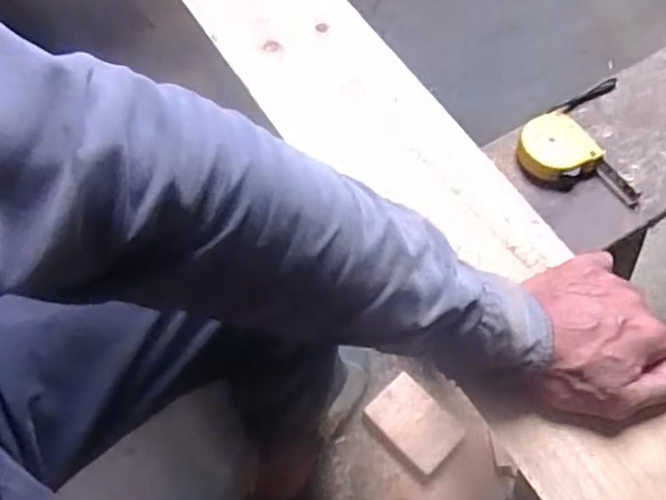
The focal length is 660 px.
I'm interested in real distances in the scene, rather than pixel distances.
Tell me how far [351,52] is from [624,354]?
34.0 cm

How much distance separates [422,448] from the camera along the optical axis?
34.29 inches

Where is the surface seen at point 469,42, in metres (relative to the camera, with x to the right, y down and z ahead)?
(0.272, -0.412, 1.308)

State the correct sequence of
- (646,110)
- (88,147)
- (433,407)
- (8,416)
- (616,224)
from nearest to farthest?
(88,147) < (8,416) < (616,224) < (646,110) < (433,407)

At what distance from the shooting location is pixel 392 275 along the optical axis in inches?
13.52

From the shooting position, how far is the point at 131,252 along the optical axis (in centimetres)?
28.1

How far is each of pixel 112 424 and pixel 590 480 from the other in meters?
0.334

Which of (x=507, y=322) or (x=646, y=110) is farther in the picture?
(x=646, y=110)

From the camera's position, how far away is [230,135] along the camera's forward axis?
28.8 cm

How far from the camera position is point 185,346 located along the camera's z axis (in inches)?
18.81

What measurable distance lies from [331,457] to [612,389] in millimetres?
541

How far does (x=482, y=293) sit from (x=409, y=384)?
0.571 metres

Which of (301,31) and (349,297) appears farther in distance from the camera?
(301,31)

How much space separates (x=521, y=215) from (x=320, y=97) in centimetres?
20.7

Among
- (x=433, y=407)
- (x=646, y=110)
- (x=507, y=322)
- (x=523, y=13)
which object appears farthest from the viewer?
(x=523, y=13)

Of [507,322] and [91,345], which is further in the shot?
[91,345]

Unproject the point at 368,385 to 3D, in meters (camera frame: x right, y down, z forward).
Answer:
(0.050, 0.190, 0.927)

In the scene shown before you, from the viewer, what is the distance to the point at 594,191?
542 mm

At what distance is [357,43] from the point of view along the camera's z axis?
58.4 centimetres

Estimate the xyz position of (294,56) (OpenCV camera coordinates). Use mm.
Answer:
(-35, -175, 594)

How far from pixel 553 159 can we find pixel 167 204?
14.51 inches

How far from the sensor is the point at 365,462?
899mm

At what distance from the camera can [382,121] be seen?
55.8 centimetres
